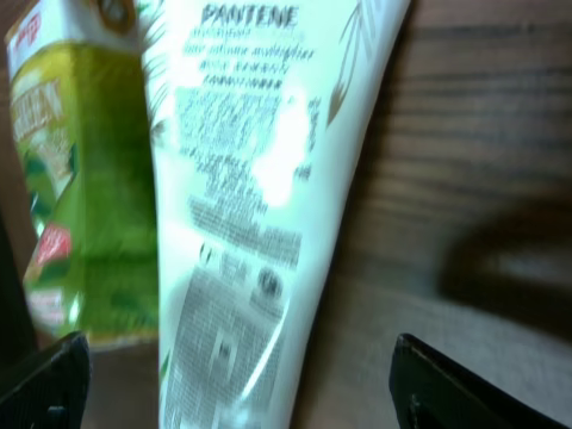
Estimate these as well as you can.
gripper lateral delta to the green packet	left by 5 centimetres
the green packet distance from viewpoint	12 centimetres
